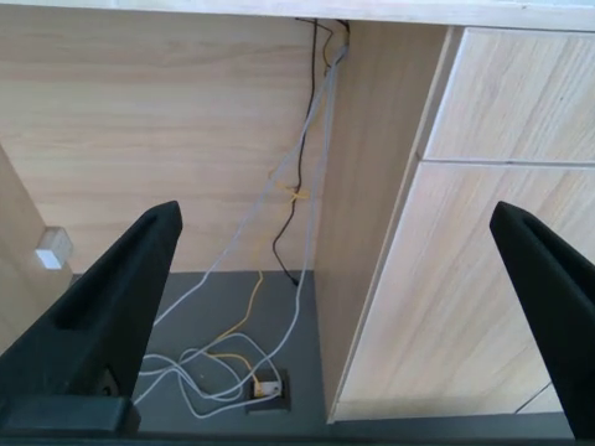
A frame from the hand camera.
Query: Which of the spot at pixel (495,325) and the floor at (223,359) is at the front, depth-wise? Reply in plain English.
Result: The spot at pixel (495,325), it seems.
Query: Farther one, the spot at pixel (66,164) or the spot at pixel (474,119)? Reply in plain English.
Result: That's the spot at pixel (66,164).
Query: Can you tell how far the spot at pixel (260,119) is from the camera? Reply in plain English.
Result: I'd estimate 0.921 m.
Query: Now determine: the spot at pixel (58,221) or the spot at pixel (208,105), which is farther from the camera? Reply in plain English.
Result: The spot at pixel (58,221), I'd say.
Query: Camera distance of the spot at pixel (8,55)? Reply in plain English.
Result: Depth: 0.815 m.
Query: What's the as-the-crow-flies distance from the floor at (223,359) to the spot at pixel (208,105)? Reply in plain English.
Result: Estimated: 0.636 m.
